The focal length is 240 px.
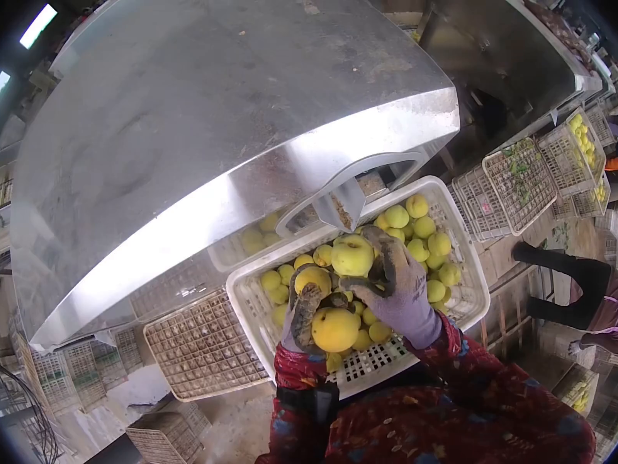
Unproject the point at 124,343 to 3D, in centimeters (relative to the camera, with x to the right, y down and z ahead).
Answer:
(-175.4, 102.0, 154.4)

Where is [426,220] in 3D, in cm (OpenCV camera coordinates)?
(30.3, -3.1, 56.1)

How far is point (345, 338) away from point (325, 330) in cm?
2.9

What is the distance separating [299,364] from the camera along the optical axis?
0.299 meters

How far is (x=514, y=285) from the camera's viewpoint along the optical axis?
1.154 m

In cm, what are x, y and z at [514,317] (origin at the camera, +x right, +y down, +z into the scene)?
(146.2, 59.1, 113.4)

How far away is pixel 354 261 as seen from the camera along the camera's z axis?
27.5cm

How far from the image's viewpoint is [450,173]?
1020mm

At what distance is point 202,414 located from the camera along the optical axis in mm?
1456

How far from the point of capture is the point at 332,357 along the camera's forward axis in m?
0.538

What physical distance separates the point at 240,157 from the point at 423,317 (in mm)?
277

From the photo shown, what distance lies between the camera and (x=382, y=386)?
46.3 centimetres

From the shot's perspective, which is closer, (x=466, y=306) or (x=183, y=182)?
(x=183, y=182)

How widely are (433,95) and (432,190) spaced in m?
0.373

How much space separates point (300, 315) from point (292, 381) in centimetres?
11.0

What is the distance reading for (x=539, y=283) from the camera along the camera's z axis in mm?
1126

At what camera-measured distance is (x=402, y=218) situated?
0.557 m

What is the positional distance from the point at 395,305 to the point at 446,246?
34.0 centimetres

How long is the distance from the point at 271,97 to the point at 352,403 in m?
0.594
